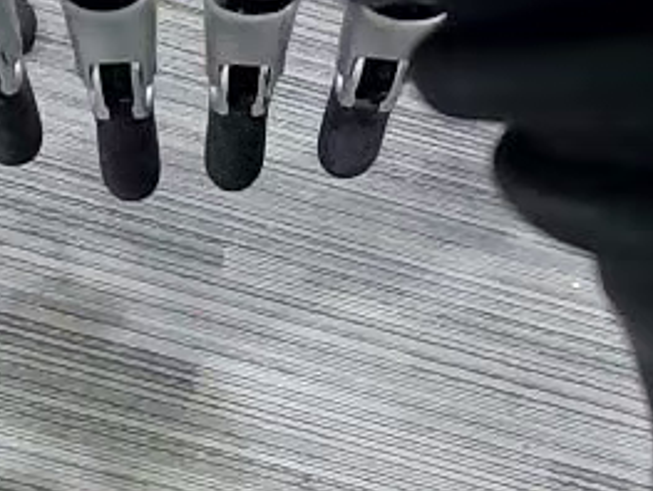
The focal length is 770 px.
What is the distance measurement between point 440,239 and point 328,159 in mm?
295

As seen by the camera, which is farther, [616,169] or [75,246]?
[75,246]

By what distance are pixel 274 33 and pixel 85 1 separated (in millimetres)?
41

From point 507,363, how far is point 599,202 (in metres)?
0.43

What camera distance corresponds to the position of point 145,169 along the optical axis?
21.8cm

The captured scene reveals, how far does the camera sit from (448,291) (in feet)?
1.62

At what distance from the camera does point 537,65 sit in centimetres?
6.8

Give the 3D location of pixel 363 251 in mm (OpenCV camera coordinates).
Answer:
(21, 4, 490)

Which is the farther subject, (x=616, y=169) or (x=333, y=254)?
(x=333, y=254)

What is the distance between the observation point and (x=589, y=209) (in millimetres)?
71

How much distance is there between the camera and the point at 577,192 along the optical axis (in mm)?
72

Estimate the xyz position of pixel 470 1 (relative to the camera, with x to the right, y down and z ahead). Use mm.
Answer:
(11, -20, 68)

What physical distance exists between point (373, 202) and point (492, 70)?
43.1cm

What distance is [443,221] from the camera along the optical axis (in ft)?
1.66

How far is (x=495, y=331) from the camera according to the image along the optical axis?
0.49m

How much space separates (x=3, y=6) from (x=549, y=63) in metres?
0.09

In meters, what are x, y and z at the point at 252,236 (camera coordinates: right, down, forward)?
(-0.046, -0.005, 0.477)

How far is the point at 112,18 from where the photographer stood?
14.8cm

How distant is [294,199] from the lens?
0.49 metres
